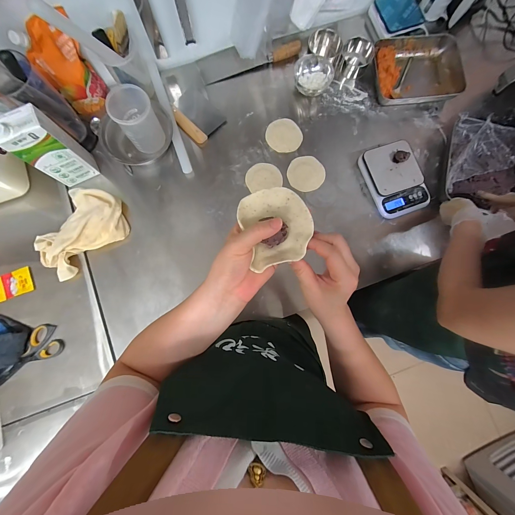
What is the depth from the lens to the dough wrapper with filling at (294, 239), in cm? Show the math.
Edge pixels: (266, 188), (286, 262)
Actual span across the view ≈ 9.1 cm
Span in pixels = √((286 − 266)² + (262 − 188)²) = 77 px
Focal length ≈ 240 px
Depth = focal length × actual span / span in pixels = 240 × 9.1 / 77 = 28.4 cm
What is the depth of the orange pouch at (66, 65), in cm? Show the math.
Edge pixels: (25, 24), (104, 103)
Actual span across the view ≈ 27.7 cm
Span in pixels = √((104 − 25)² + (103 − 24)²) = 112 px
Depth = focal length × actual span / span in pixels = 240 × 27.7 / 112 = 59.4 cm
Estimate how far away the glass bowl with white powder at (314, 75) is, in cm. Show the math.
Edge pixels: (312, 53), (312, 97)
Actual span across the view ≈ 12.5 cm
Span in pixels = 97 − 53 = 44 px
Depth = focal length × actual span / span in pixels = 240 × 12.5 / 44 = 68.2 cm
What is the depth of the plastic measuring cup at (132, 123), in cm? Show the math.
Edge pixels: (111, 87), (163, 147)
Actual span across the view ≈ 20.2 cm
Span in pixels = √((163 − 111)² + (147 − 87)²) = 79 px
Depth = focal length × actual span / span in pixels = 240 × 20.2 / 79 = 61.4 cm
